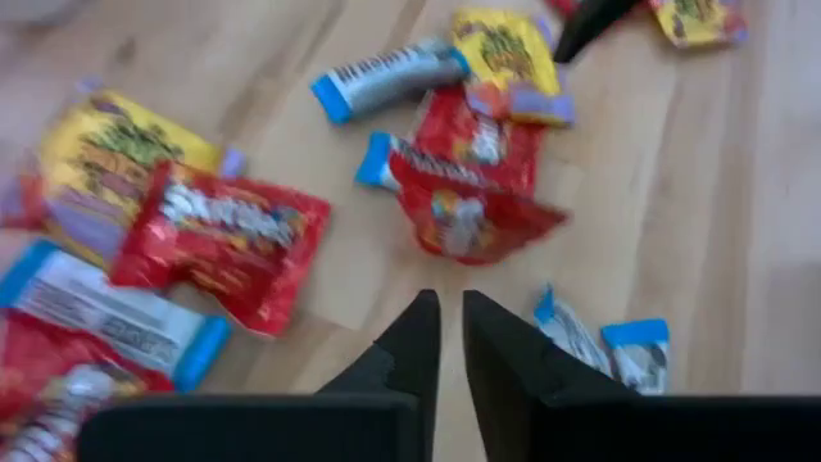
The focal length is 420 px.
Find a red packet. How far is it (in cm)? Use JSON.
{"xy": [491, 145], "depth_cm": 22.8}
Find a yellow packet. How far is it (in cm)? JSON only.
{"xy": [503, 39], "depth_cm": 25.7}
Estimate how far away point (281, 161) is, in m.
0.217
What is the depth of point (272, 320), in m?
0.187
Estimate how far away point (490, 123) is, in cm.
23.4
